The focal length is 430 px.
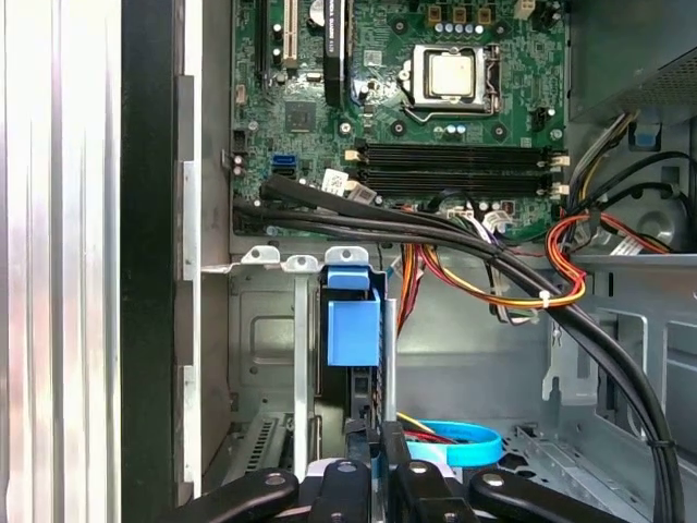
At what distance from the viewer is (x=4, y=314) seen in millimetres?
319

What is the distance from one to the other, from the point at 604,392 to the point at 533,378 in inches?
2.07

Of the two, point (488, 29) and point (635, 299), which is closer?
point (635, 299)

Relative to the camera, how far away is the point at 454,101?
0.312 m

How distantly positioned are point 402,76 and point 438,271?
0.506 feet

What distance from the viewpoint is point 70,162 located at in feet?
1.052

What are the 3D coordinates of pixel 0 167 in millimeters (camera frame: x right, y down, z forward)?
(-260, -74, 318)

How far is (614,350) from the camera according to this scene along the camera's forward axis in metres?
0.222

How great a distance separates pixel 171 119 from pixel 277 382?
22.4cm

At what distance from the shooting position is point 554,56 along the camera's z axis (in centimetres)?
32.1

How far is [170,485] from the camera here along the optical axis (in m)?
0.155

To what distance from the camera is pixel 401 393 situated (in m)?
0.334

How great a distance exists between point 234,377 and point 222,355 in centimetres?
3.0

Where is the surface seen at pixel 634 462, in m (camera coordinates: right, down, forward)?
(0.166, 0.114, 0.248)

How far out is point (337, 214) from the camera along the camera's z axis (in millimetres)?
248

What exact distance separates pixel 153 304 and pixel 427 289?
225mm

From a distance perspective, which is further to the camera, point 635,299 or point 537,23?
point 537,23

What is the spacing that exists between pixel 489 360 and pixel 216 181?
9.53 inches

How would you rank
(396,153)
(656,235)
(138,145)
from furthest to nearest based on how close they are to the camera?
(656,235) > (396,153) > (138,145)

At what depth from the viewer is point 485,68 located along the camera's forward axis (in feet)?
1.035

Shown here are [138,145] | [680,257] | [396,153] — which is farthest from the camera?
[396,153]

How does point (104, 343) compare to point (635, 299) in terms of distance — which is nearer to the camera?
point (635, 299)

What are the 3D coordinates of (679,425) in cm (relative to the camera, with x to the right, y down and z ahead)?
(20.7, 9.9, 26.7)
